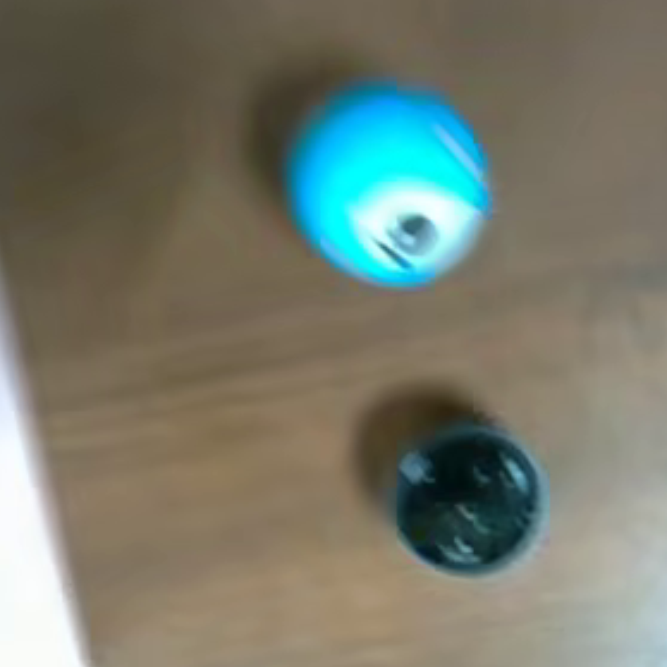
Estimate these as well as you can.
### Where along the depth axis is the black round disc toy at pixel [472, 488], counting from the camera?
Somewhere near 10.1 in.

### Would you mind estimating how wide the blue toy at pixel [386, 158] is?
Somewhere near 2.5 in.

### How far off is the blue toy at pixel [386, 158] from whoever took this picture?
Roughly 8.8 in.

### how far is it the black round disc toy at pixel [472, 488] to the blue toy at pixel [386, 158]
It comes to 4.3 in.

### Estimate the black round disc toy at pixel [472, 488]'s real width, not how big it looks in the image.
It's about 2.0 in across.

